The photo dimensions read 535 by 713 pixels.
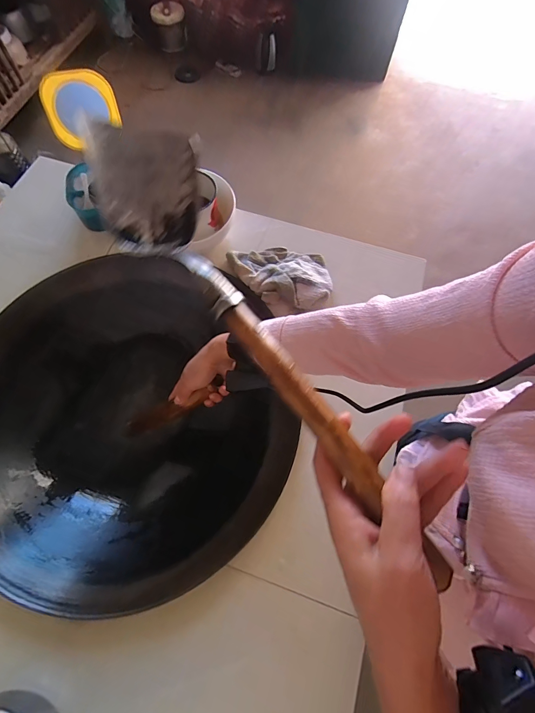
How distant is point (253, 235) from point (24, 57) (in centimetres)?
230.7

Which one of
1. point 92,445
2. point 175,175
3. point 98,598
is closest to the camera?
point 175,175

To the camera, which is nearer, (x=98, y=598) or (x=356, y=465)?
(x=356, y=465)

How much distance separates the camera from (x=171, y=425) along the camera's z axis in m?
0.685

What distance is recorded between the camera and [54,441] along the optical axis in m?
0.626

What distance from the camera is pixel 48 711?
0.430 metres

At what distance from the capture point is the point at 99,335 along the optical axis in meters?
0.690

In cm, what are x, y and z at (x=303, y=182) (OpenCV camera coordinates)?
(17.2, -84.5, 163.8)

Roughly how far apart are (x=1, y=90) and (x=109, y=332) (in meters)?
2.003

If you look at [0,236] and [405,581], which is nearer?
[405,581]

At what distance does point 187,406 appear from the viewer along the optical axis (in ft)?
1.905

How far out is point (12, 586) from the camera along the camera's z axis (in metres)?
0.482

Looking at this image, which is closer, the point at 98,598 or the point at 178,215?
the point at 178,215

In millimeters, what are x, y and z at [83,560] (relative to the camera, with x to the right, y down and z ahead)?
(-276, 302, 538)

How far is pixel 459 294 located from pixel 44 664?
64.5 centimetres

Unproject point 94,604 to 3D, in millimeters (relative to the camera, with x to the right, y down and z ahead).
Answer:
(-231, 328, 486)

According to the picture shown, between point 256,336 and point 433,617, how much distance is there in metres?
0.190

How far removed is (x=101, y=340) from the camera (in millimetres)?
692

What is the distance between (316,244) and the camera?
0.696m

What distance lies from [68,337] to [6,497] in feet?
0.928

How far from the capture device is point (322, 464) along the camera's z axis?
0.247 metres

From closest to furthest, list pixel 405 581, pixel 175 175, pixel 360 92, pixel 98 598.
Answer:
pixel 405 581, pixel 175 175, pixel 98 598, pixel 360 92

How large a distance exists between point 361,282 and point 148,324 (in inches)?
17.29
